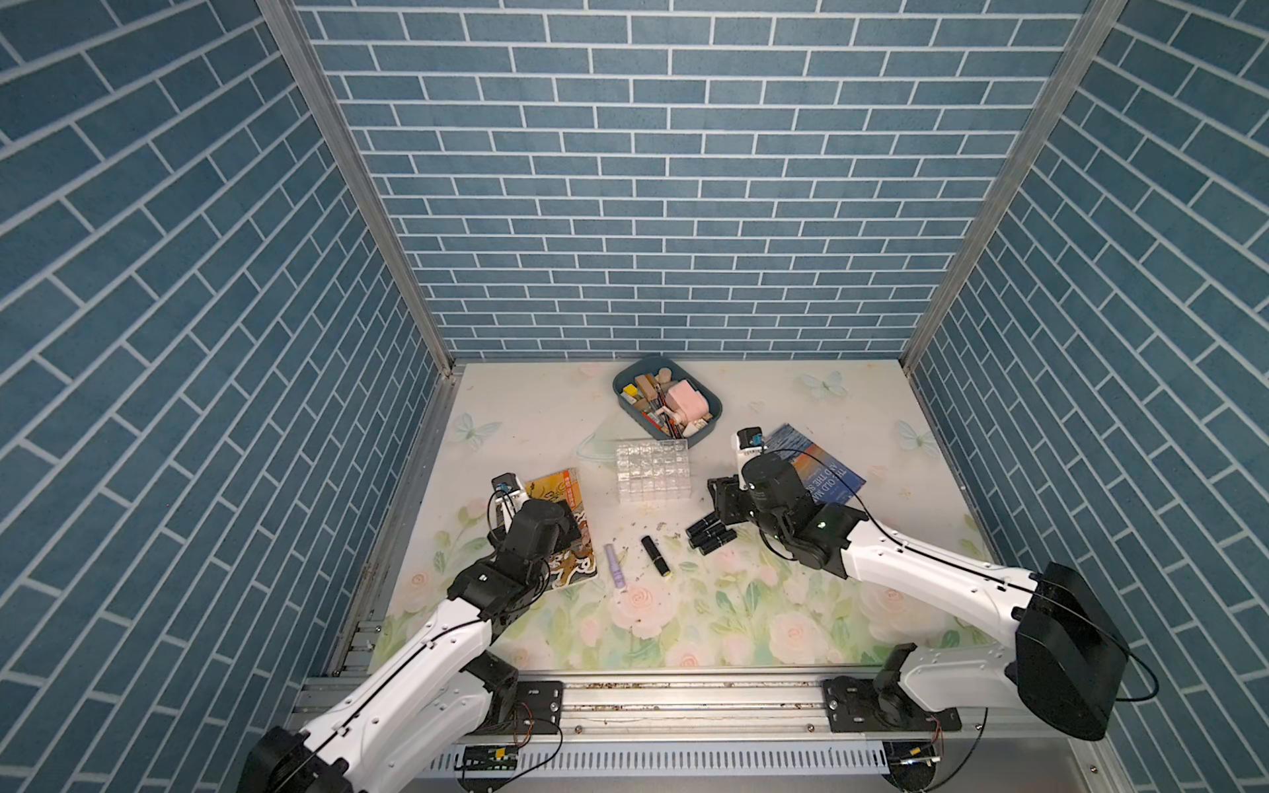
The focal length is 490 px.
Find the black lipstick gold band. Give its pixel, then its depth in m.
(662, 566), 0.893 m
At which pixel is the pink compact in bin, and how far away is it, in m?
(682, 398), 1.068 m
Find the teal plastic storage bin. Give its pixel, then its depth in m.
(661, 395), 1.118 m
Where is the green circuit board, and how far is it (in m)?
(484, 755), 0.725 m
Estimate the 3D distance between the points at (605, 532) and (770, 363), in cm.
61.9
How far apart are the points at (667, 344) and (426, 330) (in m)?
0.585
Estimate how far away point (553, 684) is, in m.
0.767
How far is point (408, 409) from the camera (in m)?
1.106
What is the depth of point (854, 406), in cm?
117.0
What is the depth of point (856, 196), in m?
0.939
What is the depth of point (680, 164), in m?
0.888
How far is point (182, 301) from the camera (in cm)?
56.8
